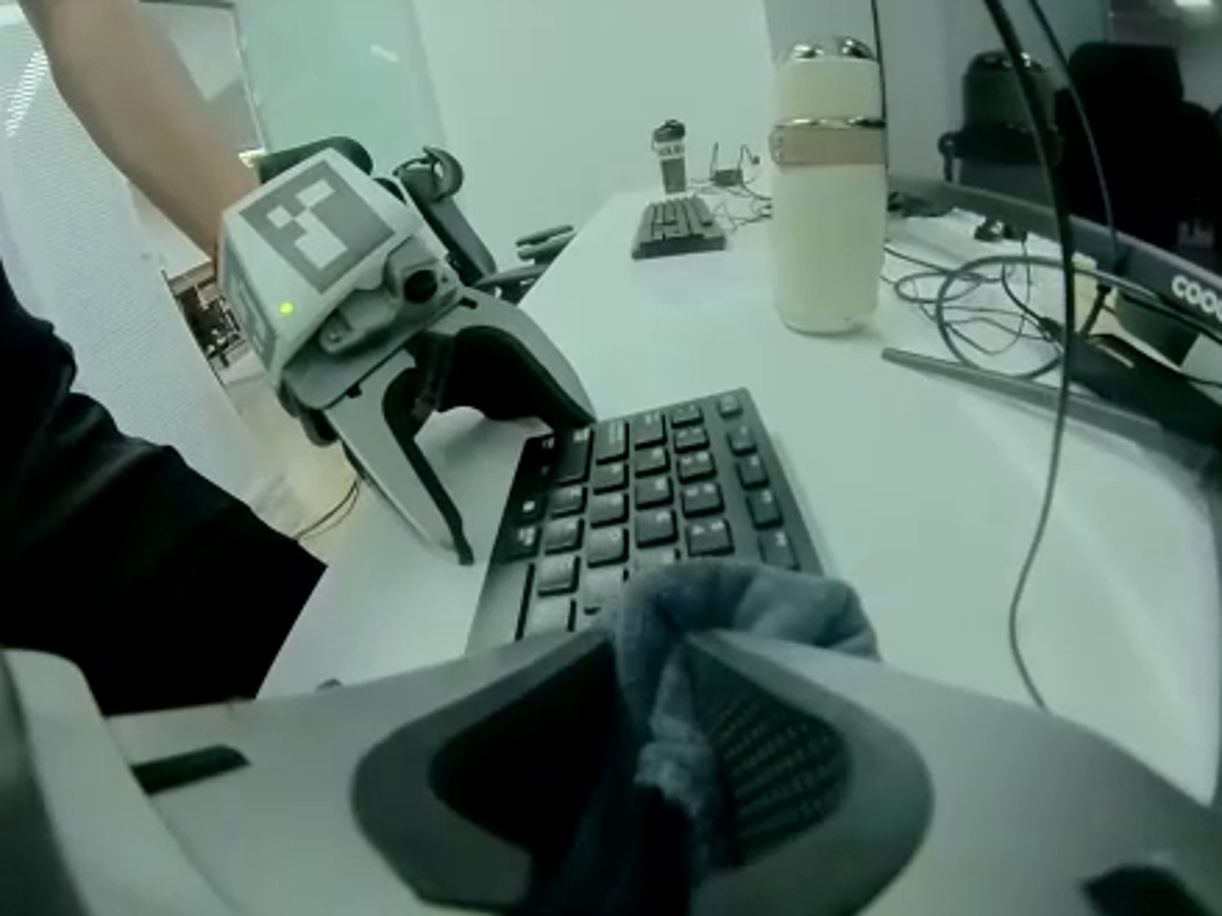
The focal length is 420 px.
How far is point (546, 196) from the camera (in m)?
2.053
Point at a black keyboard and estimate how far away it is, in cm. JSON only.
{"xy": [619, 499], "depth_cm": 17.6}
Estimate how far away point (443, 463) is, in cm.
26.0
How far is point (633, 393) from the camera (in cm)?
29.2
